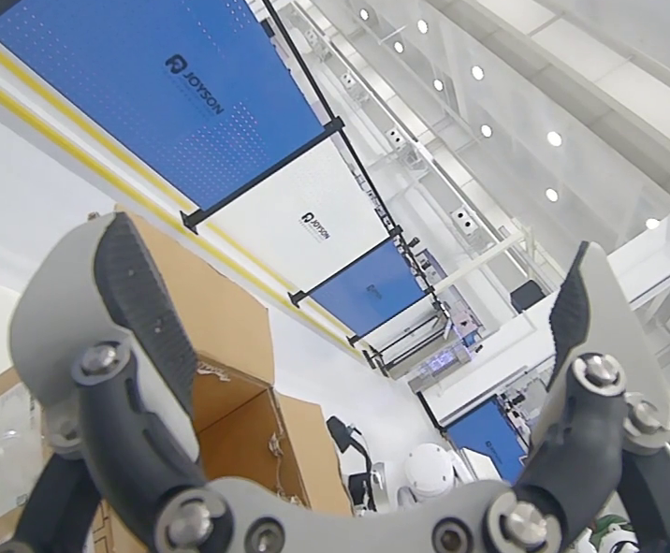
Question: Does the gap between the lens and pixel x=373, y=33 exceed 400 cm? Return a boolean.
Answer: True

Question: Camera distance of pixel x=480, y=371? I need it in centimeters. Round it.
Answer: 580 cm

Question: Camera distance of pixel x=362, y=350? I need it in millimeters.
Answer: 5159 mm

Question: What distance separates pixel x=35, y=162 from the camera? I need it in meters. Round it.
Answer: 1.77 m

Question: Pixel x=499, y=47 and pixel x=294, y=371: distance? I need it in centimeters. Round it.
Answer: 523 cm

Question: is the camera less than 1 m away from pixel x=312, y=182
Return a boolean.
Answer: False

